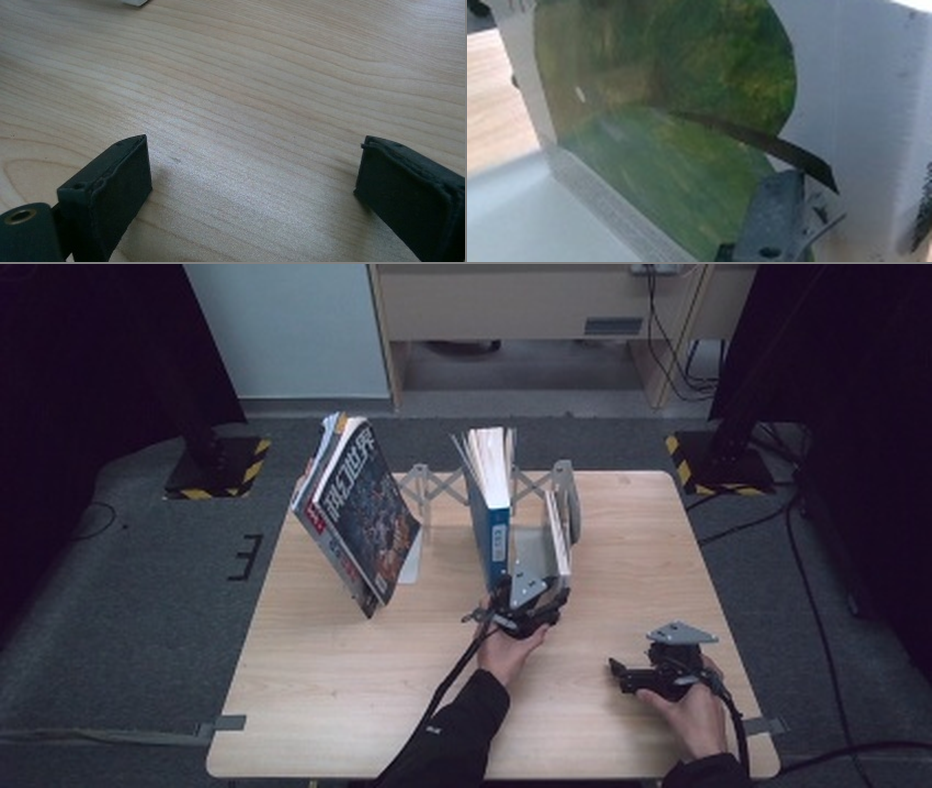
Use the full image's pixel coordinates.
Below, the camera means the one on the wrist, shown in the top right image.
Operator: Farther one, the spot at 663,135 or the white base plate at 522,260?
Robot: the white base plate at 522,260
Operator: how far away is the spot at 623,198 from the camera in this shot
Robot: 20.0 centimetres
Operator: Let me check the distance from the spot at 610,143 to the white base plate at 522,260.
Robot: 6.2 centimetres
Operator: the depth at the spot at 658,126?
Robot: 15.0 centimetres
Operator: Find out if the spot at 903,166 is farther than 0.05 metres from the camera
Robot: yes
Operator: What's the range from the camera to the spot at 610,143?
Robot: 18.9 centimetres
